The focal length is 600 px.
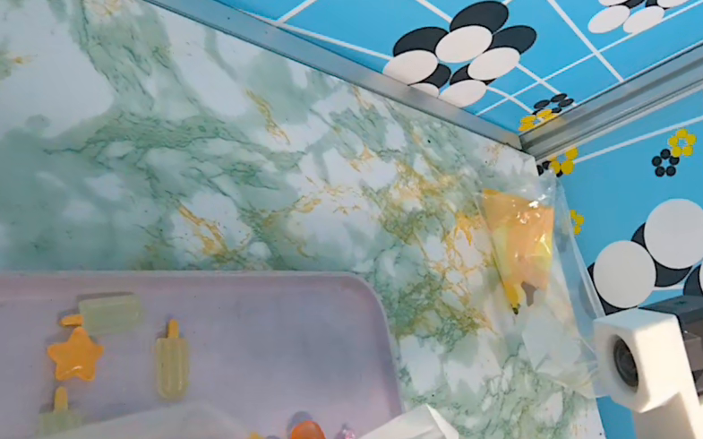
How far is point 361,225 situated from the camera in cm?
46.4

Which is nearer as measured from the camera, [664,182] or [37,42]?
[37,42]

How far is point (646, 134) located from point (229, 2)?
0.521m

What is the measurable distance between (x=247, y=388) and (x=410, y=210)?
227 mm

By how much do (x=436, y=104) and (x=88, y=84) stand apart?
38.8cm

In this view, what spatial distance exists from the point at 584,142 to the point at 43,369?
2.181ft

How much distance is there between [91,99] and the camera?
0.338 m

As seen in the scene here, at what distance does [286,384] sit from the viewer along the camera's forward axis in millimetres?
364

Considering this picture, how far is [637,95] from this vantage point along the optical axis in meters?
0.695

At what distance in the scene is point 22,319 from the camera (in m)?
0.278

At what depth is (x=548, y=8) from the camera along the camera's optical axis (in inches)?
21.33

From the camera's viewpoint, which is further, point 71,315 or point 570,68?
point 570,68

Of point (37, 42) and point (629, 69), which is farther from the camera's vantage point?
point (629, 69)

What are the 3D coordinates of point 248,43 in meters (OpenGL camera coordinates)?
(-0.070, 0.120, -0.455)

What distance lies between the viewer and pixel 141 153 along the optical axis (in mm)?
348

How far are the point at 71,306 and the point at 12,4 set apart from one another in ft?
0.469

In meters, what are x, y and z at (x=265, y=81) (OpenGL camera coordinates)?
(-0.056, 0.091, -0.437)

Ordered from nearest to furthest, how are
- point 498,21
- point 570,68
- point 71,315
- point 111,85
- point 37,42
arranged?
point 71,315
point 37,42
point 111,85
point 498,21
point 570,68

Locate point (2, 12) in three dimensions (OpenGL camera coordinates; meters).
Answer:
(-0.163, 0.092, -0.318)

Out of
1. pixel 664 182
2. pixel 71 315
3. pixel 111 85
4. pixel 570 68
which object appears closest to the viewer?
pixel 71 315

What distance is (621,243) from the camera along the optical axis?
72.0 centimetres

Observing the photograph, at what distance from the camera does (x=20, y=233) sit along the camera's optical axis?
292 mm

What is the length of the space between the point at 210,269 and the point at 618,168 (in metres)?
0.572
